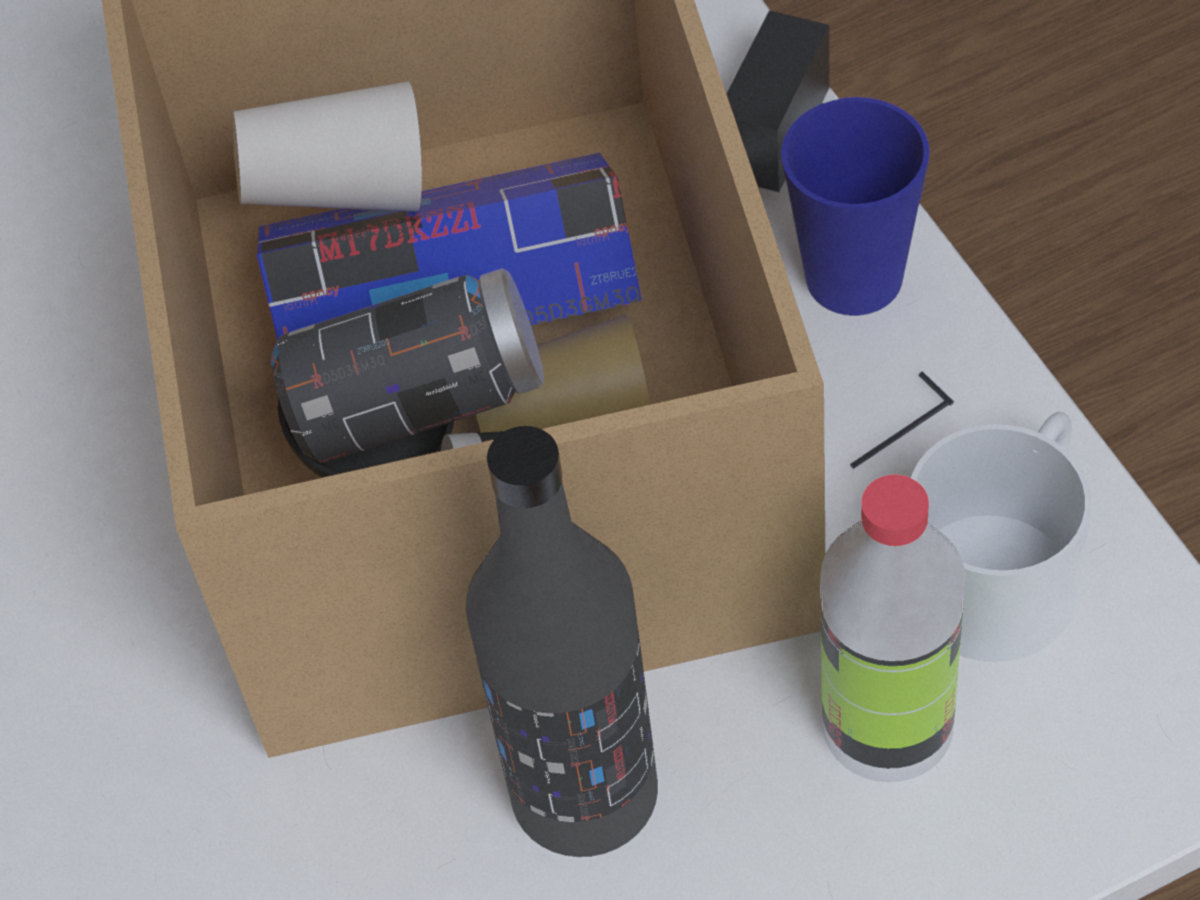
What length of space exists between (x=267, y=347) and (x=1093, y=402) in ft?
3.910

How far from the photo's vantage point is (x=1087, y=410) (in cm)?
242.9

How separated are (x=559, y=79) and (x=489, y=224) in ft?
0.575

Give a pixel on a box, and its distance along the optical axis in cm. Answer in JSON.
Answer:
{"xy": [458, 235], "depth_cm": 136.5}

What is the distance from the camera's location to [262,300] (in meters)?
1.472

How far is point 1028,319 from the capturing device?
2497 millimetres

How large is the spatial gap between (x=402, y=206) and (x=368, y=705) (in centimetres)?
27.7

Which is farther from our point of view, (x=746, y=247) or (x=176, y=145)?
(x=176, y=145)

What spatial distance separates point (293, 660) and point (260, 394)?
0.814 ft

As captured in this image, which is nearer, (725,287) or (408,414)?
(408,414)

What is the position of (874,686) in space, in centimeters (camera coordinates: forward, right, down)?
(118.6, 13.0, 11.2)

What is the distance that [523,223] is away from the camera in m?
1.368

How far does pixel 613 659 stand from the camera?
111.6 centimetres

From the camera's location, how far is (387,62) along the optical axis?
57.59 inches

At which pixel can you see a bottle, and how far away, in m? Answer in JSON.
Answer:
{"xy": [560, 661], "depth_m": 1.098}

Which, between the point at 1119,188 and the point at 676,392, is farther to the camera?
the point at 1119,188

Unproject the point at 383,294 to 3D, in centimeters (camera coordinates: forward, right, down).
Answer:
(137.0, -11.9, -8.5)

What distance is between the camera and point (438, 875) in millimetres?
1254

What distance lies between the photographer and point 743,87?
57.77 inches
